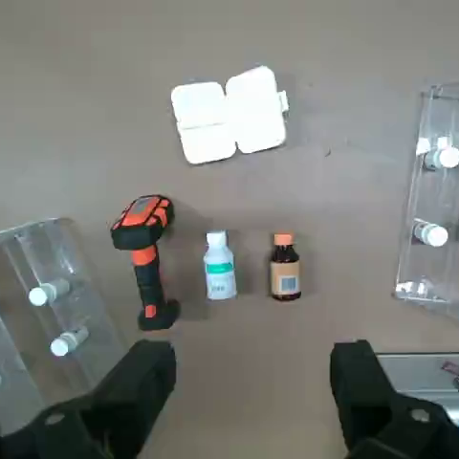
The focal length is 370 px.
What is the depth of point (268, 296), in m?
0.59
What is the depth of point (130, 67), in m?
0.54
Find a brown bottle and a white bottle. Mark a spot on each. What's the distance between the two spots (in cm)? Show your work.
Brown bottle: at (284, 260), depth ≈ 53.7 cm
White bottle: at (218, 257), depth ≈ 53.9 cm
Offset across the image ≈ 9.6 cm
Depth offset = 53.9 - 53.7 = 0.2 cm
Total distance = √(offset across the image² + depth offset²) = √(9.6² + 0.2²) = 9.6 cm
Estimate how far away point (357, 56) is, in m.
0.53
